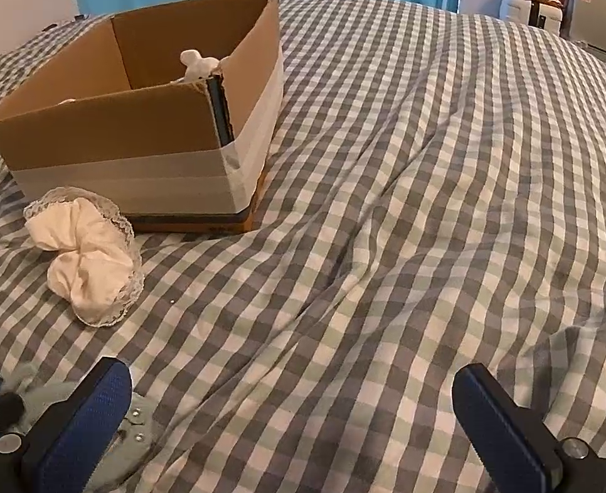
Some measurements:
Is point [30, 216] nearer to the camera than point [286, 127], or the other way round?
point [30, 216]

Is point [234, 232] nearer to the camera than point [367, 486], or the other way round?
point [367, 486]

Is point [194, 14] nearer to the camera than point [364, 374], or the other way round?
point [364, 374]

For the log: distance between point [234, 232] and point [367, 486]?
approximately 6.6 inches

